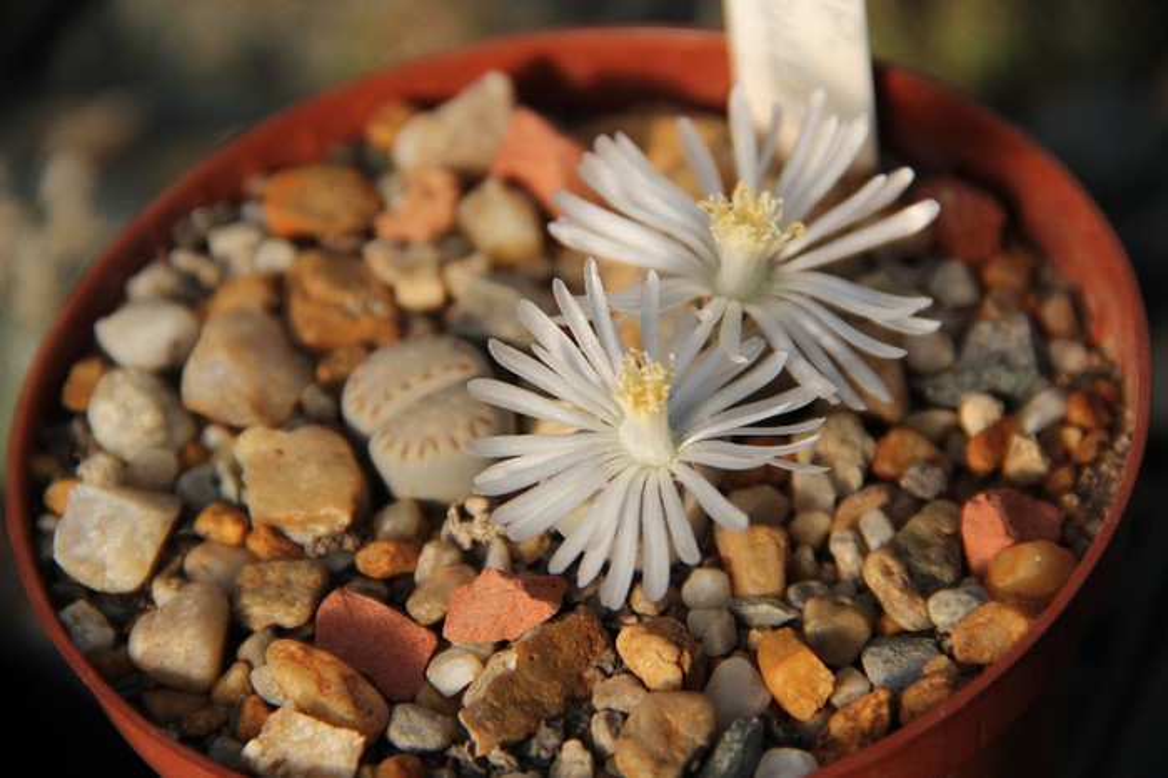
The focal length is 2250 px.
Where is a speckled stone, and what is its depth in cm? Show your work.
Pixel: (112, 536)
Endpoints: (55, 561), (179, 506)
Apparent span = sqrt((179 - 55)^2 + (561 - 506)^2) = 136 px
True span: about 1.1 cm
Depth = focal length * true span / apparent span = 2250 * 1.1 / 136 = 18.2 cm
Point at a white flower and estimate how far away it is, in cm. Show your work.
Pixel: (758, 241)
Endpoints: (581, 171), (935, 324)
Apparent span = sqrt((935 - 581)^2 + (324 - 171)^2) = 386 px
True span: about 3.1 cm
Depth = focal length * true span / apparent span = 2250 * 3.1 / 386 = 18.1 cm
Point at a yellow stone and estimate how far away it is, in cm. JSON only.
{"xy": [793, 673], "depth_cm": 16.5}
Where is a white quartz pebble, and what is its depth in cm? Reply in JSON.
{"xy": [149, 334], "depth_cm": 19.2}
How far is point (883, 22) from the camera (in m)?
0.255
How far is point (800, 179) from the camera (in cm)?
18.8
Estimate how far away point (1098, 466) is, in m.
0.178
